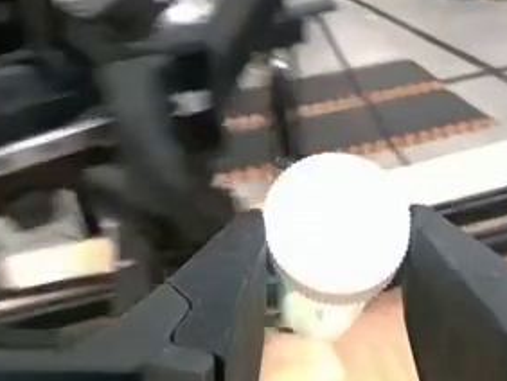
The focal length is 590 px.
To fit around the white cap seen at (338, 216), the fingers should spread 24mm.
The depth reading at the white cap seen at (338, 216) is 97mm.
